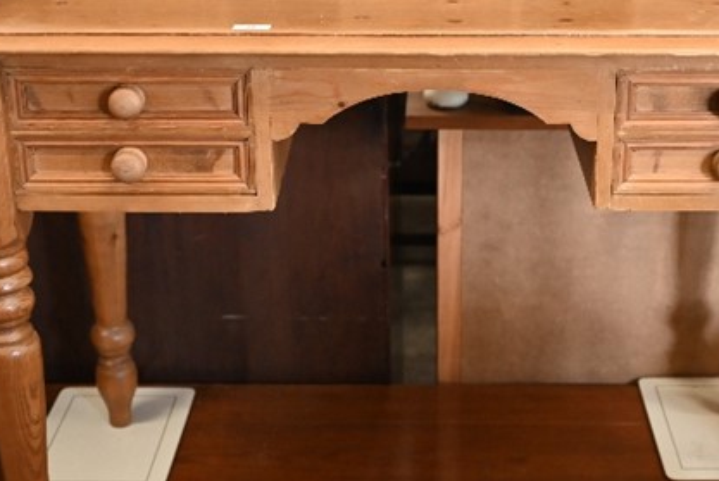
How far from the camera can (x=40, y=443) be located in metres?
1.58

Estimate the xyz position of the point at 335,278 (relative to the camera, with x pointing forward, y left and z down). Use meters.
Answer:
(2.11, 0.04, 0.06)

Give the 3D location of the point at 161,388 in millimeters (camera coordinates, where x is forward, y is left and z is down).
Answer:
(2165, 315, 235)

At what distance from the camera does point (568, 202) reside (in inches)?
80.3

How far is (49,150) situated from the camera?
4.74 feet

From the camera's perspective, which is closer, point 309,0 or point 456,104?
point 309,0

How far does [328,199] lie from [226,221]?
0.16 metres

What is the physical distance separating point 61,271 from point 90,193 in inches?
27.7

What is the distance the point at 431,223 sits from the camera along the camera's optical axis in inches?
119

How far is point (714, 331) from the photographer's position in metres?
2.12

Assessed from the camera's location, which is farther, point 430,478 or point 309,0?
point 430,478

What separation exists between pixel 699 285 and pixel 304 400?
2.14 ft

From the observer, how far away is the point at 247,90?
140cm

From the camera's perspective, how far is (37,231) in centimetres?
208

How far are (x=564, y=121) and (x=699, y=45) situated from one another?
0.17 metres

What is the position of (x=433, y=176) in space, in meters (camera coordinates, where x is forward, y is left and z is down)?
(3.05, -0.17, -0.15)

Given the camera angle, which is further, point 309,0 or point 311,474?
point 311,474

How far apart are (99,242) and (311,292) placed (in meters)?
0.36

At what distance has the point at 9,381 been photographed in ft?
5.00

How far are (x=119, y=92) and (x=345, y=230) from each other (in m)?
0.73

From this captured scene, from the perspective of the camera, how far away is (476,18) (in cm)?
140
